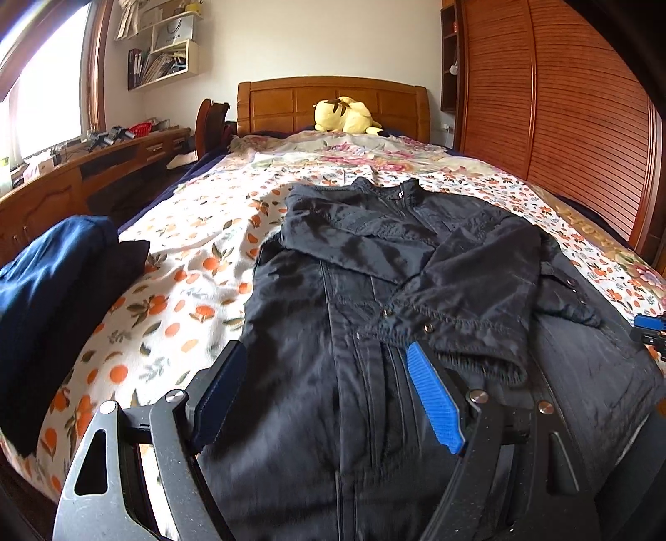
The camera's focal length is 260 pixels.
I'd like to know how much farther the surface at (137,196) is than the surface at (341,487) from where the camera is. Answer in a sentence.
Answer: The gap is 0.905 metres.
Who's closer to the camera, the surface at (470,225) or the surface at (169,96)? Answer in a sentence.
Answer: The surface at (470,225) is closer to the camera.
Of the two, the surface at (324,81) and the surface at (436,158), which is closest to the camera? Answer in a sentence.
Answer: That would be the surface at (436,158).
